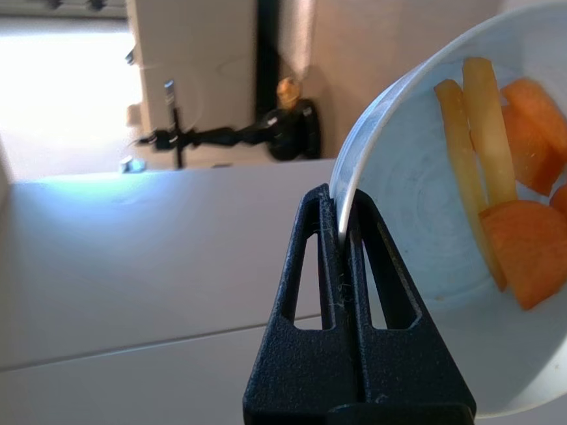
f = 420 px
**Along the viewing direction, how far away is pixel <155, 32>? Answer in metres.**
1.88

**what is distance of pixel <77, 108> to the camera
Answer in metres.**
2.29

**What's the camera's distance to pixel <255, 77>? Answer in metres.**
2.14

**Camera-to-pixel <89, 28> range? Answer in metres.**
3.53

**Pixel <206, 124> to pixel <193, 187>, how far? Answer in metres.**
1.57

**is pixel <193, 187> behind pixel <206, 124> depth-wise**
Nope

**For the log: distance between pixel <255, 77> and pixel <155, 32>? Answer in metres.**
0.51

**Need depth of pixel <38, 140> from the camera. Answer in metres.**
1.96

